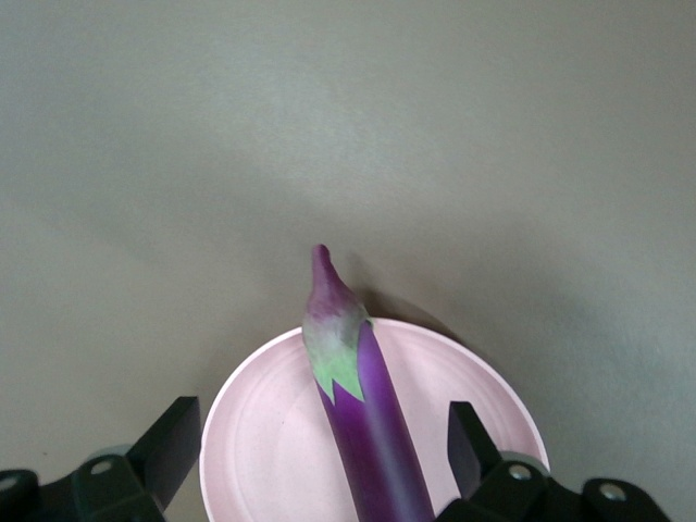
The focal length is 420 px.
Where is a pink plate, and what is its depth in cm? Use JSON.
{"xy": [272, 467], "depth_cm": 26.6}
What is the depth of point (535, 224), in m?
0.232
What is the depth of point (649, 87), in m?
0.216
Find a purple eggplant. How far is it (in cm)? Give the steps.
Position in the image: (351, 375)
Opposite edges: (322, 399), (389, 378)
Size in pixels = sqrt((389 - 322)**2 + (399 - 378)**2) = 70 px
Actual size ~ 3.3 cm
Depth = focal length * actual size / size in pixels = 420 * 3.3 / 70 = 19.8 cm
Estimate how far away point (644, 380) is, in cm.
23.4
